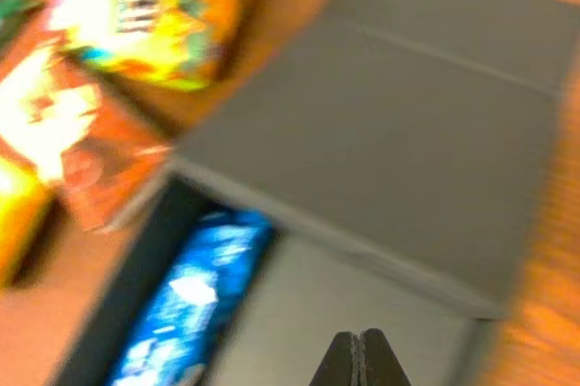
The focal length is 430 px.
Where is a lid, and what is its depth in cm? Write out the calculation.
Pixel: (380, 141)
Edges: (267, 65), (545, 168)
Span in pixels = sqrt((545 - 267)^2 + (168 - 65)^2) = 296 px
True span: about 19.2 cm
Depth = focal length * true span / span in pixels = 430 * 19.2 / 296 = 27.9 cm
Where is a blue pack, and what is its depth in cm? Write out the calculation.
Pixel: (200, 293)
Edges: (143, 313), (209, 348)
Span in pixels = sqrt((209 - 143)^2 + (348 - 313)^2) = 75 px
True span: about 4.5 cm
Depth = focal length * true span / span in pixels = 430 * 4.5 / 75 = 25.8 cm
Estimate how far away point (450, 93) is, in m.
0.290
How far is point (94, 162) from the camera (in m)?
0.301
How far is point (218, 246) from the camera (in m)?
0.263
